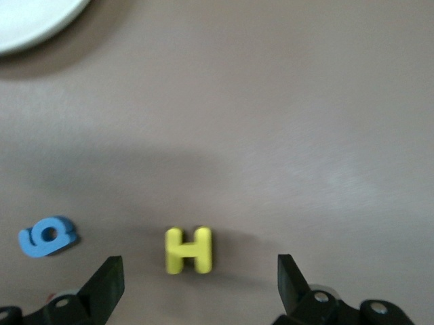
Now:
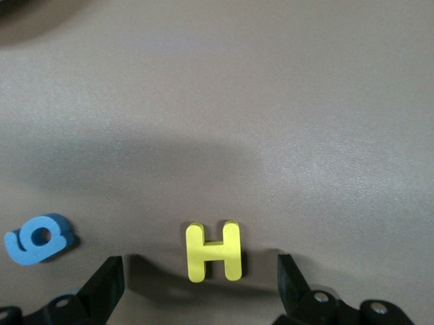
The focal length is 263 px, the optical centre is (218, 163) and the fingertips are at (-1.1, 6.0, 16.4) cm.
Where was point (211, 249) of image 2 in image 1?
[186, 248]
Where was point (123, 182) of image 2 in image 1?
[118, 190]
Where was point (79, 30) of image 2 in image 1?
[88, 68]
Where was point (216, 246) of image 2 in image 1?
[191, 245]
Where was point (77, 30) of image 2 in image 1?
[87, 68]
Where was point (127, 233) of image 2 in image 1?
[120, 233]
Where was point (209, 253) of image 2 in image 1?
[184, 251]
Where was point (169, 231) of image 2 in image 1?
[153, 233]
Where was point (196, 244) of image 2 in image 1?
[174, 244]
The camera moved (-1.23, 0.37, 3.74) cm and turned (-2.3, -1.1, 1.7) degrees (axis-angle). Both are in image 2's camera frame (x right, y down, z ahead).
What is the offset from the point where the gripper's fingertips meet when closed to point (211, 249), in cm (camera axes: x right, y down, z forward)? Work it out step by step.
In image 1: (186, 248)
Lens distortion: small
With the camera's turn undone = (186, 248) rotated by (2.3, 1.1, -1.7) degrees = (194, 237)
Parallax in x = 194 - 211 = -17 px
Pixels from centre = 194 - 218 = -24 px
Depth = (focal length * move right - pixels from centre * move ahead) / parallax = (263 * (-1.23) - (-24) * 3.74) / (-17) = (-323.49 - (-89.76)) / (-17) = -233.73 / (-17) = 13.7 cm
Right of the camera = (x - centre x) * depth / focal length = (211 - 218) * 13.7 / 263 = -0.4 cm
Down from the camera = (y - centre y) * depth / focal length = (249 - 163) * 13.7 / 263 = 4.5 cm
Offset = (right, down, depth) - fingertips = (-0.4, 4.5, 13.7) - (-1.1, 6.0, 16.4) = (0.7, -1.5, -2.7) cm
Would closing now pinch that exact spot? maybe
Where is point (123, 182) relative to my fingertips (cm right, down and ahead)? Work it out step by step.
In image 1: (118, 190)
Lens distortion: small
With the camera's turn undone = (118, 190) rotated by (2.3, 1.1, -1.7) degrees = (125, 182)
Parallax in x = 125 - 123 = 2 px, too small to triangulate
Depth ≈ 15.3 cm
Right of the camera = (x - centre x) * depth / focal length = (123 - 218) * 15.3 / 263 = -5.5 cm
Down from the camera = (y - centre y) * depth / focal length = (182 - 163) * 15.3 / 263 = 1.1 cm
Offset = (right, down, depth) - fingertips = (-5.5, 1.1, 15.3) - (-1.1, 6.0, 16.4) = (-4.4, -4.9, -1.1) cm
Would closing now pinch that exact spot? no
